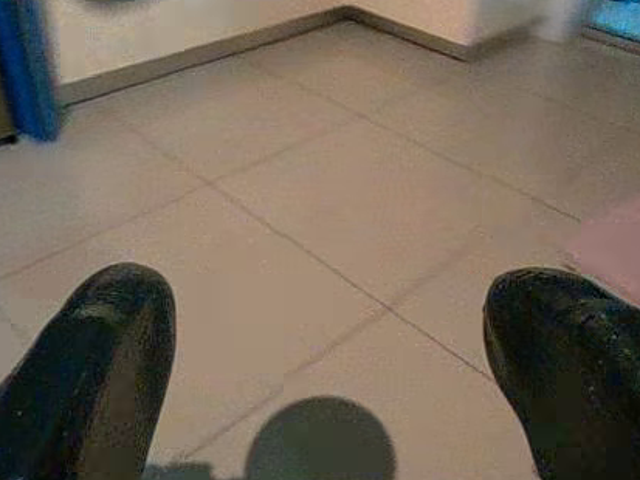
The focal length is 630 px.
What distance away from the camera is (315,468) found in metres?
0.92

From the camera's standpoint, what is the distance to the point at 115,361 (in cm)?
7.1

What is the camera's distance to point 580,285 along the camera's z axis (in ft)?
0.29

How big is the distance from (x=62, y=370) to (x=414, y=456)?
3.086 feet

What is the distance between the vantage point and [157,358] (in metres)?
0.09

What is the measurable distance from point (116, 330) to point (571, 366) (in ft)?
0.18

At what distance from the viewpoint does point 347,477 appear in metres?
0.91

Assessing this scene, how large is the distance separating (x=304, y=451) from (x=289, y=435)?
0.115 feet

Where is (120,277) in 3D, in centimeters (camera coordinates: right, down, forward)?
(-3.0, 0.6, 9.1)

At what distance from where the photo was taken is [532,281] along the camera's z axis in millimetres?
95

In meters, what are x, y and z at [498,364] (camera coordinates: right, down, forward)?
(0.028, 0.020, 0.101)

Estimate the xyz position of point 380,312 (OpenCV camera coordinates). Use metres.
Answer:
(0.107, 0.133, 1.168)

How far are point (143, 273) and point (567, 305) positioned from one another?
0.06m

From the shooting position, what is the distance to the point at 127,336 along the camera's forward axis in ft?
0.25

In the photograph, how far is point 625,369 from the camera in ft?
0.23

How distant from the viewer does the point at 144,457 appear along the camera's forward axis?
84 millimetres
